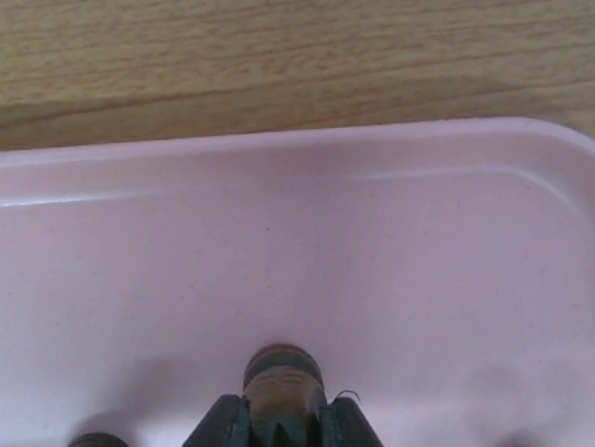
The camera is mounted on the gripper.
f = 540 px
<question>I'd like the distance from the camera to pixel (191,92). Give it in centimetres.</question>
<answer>About 11.1 cm.</answer>
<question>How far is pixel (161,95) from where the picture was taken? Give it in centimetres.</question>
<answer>The camera is 11.1 cm from pixel (161,95).</answer>
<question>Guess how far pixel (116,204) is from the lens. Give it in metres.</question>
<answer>Roughly 0.108 m.</answer>
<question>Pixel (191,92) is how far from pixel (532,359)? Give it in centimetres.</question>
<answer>Roughly 9.3 cm.</answer>
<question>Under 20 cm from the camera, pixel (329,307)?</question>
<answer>Yes</answer>
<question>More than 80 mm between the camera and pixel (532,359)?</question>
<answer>Yes</answer>
